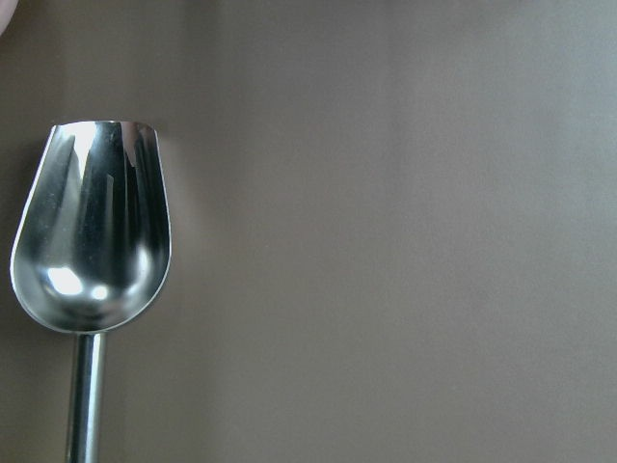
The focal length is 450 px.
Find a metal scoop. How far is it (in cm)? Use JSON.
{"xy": [91, 255], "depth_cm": 29.6}
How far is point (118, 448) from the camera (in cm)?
31.1
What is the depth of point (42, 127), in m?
0.317
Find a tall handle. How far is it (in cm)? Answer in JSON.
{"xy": [82, 443], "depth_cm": 26.1}
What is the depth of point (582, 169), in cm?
34.1
